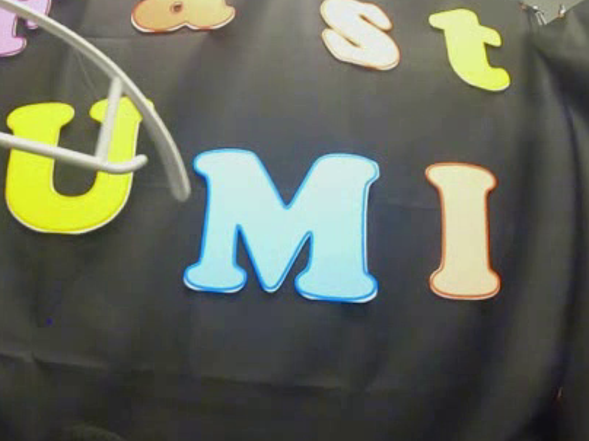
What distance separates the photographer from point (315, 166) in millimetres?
877

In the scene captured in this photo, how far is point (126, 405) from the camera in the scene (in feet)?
2.30

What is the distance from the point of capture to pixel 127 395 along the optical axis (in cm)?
70.6

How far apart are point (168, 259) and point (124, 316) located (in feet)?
0.44

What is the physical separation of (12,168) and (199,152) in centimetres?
36.4

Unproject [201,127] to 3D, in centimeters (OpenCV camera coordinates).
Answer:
(-16.6, -20.3, 86.7)

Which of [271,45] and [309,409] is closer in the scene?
[309,409]

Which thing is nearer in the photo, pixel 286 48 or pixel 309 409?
pixel 309 409

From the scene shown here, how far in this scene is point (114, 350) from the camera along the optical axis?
719 mm

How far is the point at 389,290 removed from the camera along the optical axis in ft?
2.77

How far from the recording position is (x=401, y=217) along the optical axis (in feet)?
2.89

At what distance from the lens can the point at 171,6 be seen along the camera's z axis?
0.95 metres

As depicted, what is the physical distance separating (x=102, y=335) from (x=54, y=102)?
54.8 cm

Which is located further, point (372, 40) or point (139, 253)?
point (372, 40)

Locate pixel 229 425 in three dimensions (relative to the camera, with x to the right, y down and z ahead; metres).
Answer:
(-0.092, 0.401, 0.738)

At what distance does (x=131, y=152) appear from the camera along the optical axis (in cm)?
82.3

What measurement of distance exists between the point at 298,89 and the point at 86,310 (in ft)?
2.08

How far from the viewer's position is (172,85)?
0.89 metres

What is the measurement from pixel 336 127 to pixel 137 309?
543 millimetres

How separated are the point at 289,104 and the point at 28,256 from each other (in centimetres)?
60.0

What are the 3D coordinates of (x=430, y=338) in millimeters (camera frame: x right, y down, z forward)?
(273, 234, 842)
